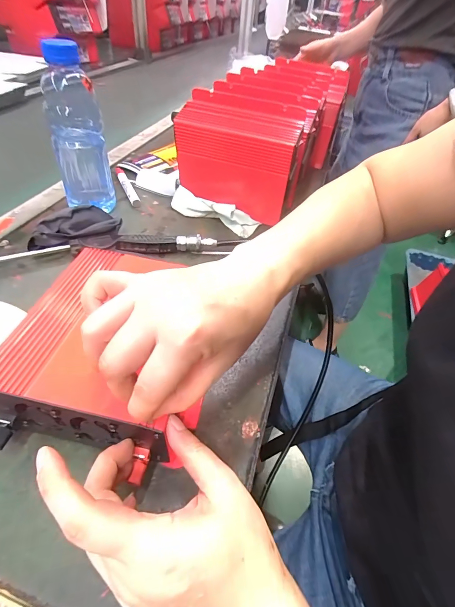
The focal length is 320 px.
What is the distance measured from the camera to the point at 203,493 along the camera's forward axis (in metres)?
0.196

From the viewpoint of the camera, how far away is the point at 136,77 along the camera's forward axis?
1.072m

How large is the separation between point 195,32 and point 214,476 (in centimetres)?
206.3

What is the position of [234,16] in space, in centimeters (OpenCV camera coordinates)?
(3.9, -171.3, 193.1)

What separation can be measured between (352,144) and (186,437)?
85.7cm

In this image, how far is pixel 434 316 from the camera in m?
0.211

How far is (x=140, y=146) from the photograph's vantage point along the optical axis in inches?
27.54

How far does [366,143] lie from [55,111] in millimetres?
681

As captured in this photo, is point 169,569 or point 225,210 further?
point 225,210

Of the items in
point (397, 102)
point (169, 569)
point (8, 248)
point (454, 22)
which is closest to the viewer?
point (169, 569)

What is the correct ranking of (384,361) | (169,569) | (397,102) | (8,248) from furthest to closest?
(384,361) → (397,102) → (8,248) → (169,569)

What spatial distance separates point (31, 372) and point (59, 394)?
3.1cm

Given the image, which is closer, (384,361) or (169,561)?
(169,561)

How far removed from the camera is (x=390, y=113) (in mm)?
709

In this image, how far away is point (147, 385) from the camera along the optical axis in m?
0.176

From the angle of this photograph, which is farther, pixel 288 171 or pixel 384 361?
pixel 384 361

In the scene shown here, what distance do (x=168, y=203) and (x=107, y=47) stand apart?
1.074 metres

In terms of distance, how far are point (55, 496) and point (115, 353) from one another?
2.81 inches

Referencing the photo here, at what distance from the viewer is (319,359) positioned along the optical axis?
0.563 meters

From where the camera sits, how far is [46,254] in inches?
15.97

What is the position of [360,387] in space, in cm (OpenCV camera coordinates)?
(20.5, 13.0, 50.6)

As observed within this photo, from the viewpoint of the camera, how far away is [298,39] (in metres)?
1.188

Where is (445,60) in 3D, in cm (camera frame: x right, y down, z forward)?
(41.6, -46.5, 62.7)
